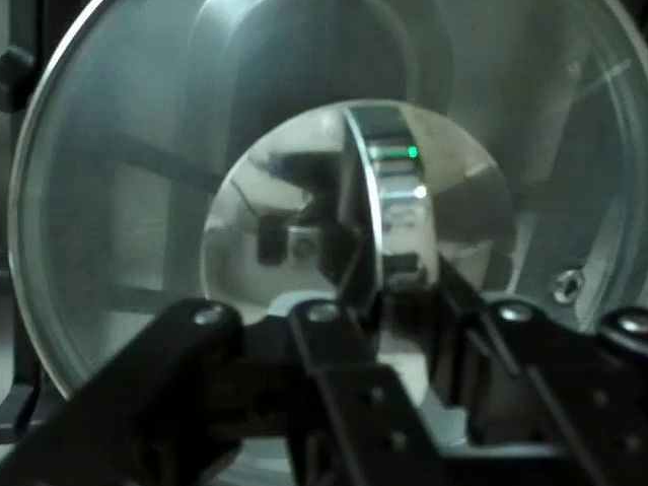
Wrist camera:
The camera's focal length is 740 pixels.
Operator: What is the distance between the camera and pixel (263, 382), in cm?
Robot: 12.0 centimetres
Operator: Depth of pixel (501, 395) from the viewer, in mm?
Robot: 126 millimetres
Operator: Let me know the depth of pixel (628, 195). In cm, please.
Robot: 21.6 centimetres
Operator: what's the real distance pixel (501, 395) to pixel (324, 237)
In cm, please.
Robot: 6.9 centimetres
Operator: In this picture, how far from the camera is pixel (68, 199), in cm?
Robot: 19.5 centimetres
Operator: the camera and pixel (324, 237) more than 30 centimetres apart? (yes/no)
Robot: No
